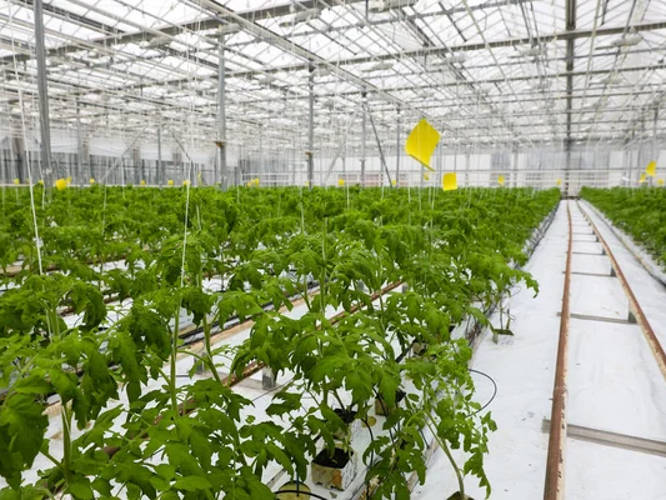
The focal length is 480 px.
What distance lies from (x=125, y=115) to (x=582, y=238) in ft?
70.6

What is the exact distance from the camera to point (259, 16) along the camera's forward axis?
1050 centimetres

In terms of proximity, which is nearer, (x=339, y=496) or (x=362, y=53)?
(x=339, y=496)

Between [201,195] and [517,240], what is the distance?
18.3ft

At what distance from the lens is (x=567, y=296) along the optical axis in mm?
5355

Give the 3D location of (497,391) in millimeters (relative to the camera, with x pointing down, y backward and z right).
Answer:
(1073, -3649, 1246)

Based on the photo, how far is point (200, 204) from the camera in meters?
2.43

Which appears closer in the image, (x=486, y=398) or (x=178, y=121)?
(x=486, y=398)

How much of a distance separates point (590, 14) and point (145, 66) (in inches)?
533

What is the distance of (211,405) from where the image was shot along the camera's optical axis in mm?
1720

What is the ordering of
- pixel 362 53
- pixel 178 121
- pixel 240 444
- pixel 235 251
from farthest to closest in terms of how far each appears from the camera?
pixel 178 121 > pixel 362 53 > pixel 235 251 > pixel 240 444

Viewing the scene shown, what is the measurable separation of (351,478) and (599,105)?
22.0 metres

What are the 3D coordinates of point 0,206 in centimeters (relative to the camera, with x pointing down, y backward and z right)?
(-68, -734, -522)

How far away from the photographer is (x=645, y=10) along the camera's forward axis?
10.2 m

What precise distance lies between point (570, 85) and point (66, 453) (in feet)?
72.2

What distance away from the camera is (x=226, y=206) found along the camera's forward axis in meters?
2.39

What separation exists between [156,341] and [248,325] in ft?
11.6

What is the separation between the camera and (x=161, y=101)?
19202 mm

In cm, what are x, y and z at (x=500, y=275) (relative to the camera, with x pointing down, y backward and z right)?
(20, -384, 133)

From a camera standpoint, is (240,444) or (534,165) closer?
(240,444)

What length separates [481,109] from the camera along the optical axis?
24.5 metres

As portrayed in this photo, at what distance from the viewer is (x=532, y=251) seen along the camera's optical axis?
31.9 feet

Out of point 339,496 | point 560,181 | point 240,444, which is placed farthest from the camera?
point 560,181
